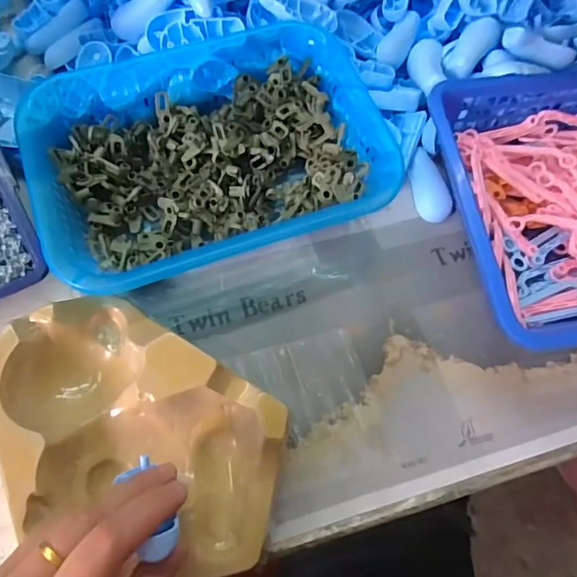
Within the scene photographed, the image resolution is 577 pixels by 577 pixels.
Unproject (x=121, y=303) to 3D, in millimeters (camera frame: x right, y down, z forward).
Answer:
(-115, 11, 341)

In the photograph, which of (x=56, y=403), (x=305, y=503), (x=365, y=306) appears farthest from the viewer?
(x=365, y=306)

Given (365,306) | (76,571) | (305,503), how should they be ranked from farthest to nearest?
(365,306) → (305,503) → (76,571)

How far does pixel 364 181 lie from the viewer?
39.2 centimetres

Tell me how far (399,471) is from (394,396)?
1.93 inches

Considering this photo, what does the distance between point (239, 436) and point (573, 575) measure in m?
0.97

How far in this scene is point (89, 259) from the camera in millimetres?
347

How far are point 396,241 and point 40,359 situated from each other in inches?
10.95

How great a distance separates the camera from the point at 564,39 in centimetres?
44.0

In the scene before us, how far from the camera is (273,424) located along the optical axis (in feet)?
0.98

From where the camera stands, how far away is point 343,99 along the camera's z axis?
0.40m

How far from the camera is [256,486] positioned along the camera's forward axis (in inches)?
11.93

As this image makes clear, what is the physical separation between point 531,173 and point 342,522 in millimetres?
307

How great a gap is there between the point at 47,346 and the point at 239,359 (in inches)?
5.11

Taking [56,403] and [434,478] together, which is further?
[434,478]

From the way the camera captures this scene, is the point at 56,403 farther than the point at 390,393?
No

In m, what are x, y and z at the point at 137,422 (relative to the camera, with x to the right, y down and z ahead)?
(-0.095, 0.083, 0.312)

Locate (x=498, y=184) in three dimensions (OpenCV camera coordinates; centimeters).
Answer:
(17.2, -8.6, 42.1)

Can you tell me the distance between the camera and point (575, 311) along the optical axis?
15.02 inches

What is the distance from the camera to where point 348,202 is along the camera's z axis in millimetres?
377

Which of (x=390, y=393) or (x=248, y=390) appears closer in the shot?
(x=248, y=390)

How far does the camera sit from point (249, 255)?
1.301 feet

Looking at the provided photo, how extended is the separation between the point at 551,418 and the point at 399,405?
0.349 feet
